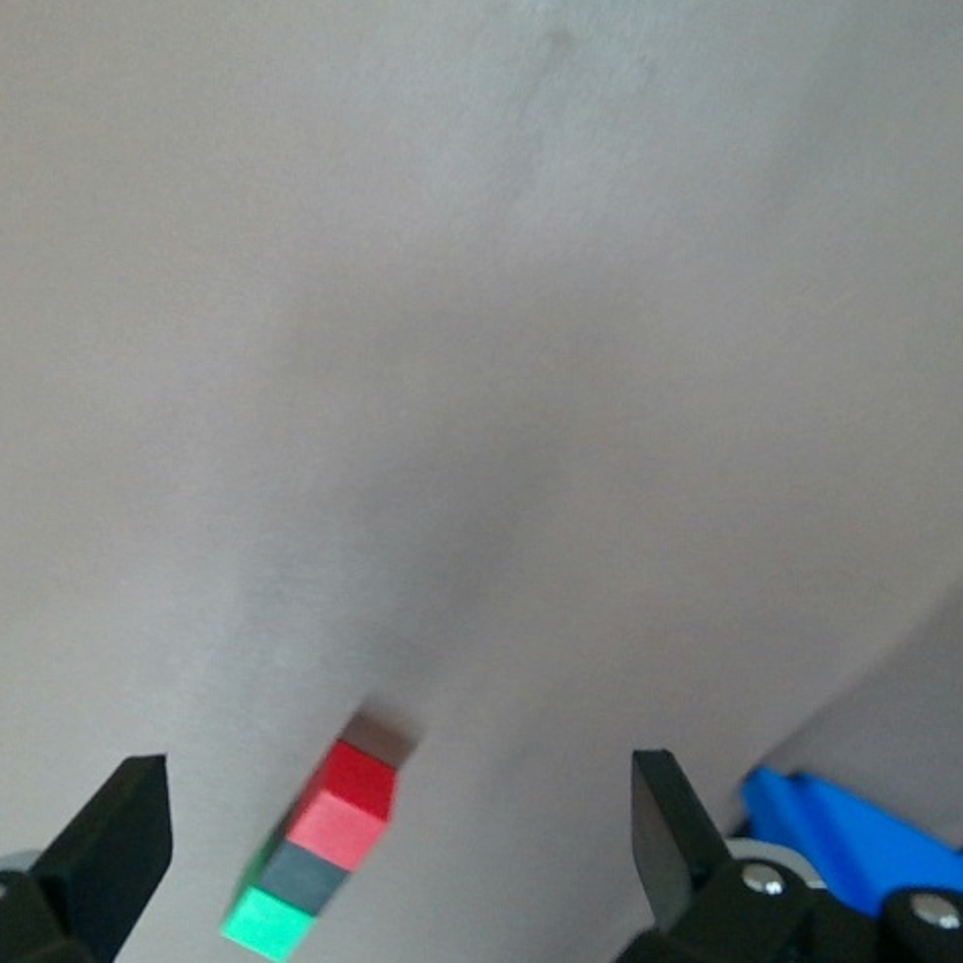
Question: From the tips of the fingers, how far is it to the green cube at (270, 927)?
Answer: 27.3 cm

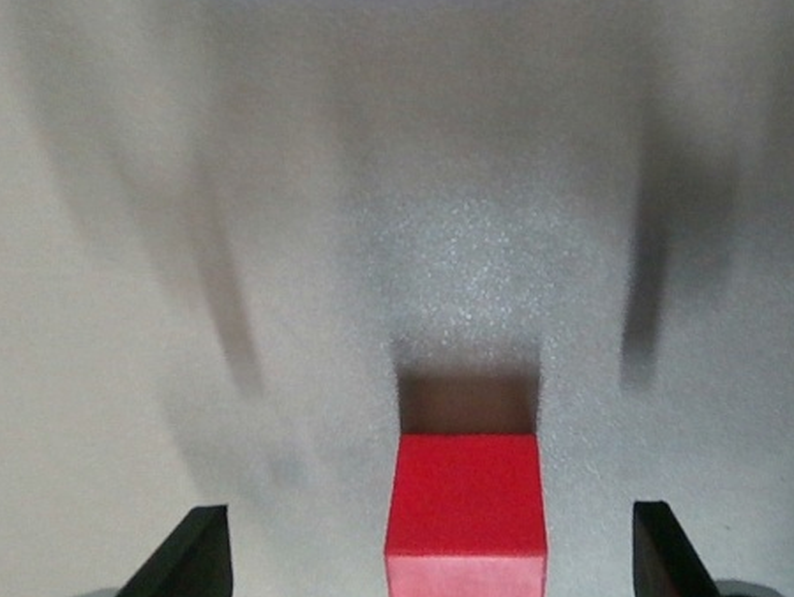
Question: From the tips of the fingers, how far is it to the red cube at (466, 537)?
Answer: 1.7 cm

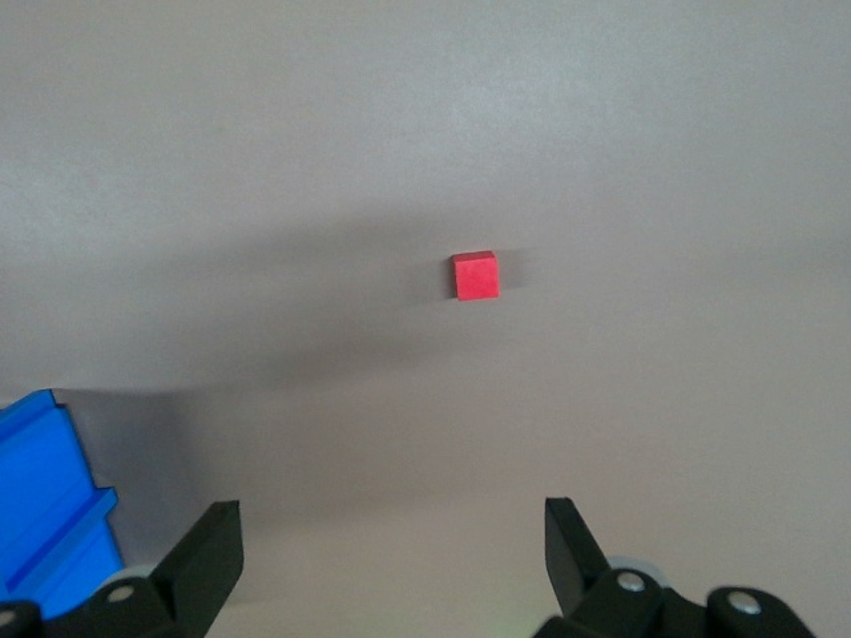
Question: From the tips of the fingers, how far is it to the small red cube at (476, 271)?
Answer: 29.5 cm

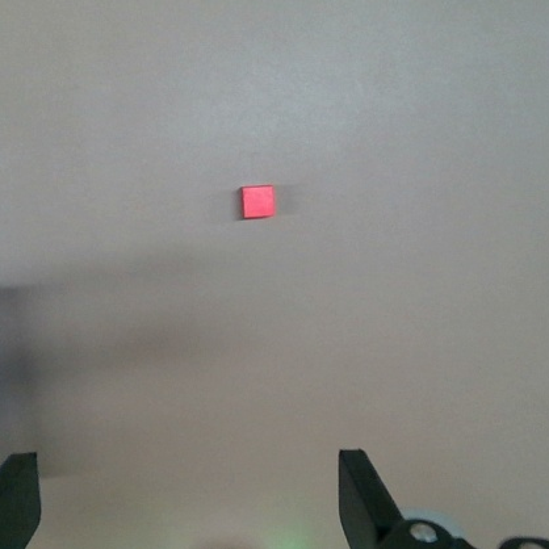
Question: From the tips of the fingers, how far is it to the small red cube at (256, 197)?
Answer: 44.7 cm

